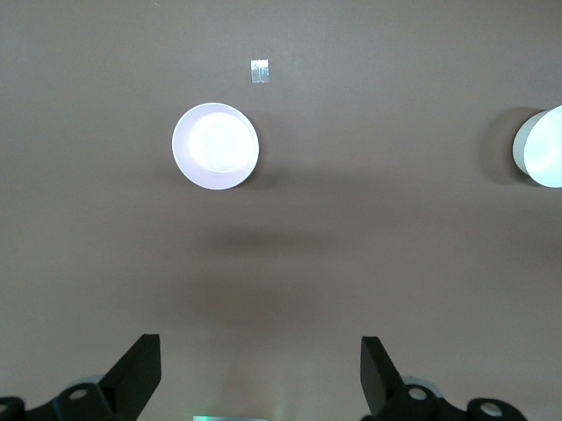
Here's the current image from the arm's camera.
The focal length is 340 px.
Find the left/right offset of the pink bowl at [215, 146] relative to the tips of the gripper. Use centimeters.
9.4 cm left.
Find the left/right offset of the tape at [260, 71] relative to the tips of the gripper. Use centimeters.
2.4 cm left.
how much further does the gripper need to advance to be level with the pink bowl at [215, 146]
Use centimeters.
Around 36.5 cm.
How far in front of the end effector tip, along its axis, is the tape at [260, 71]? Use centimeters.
Around 34.0 cm.
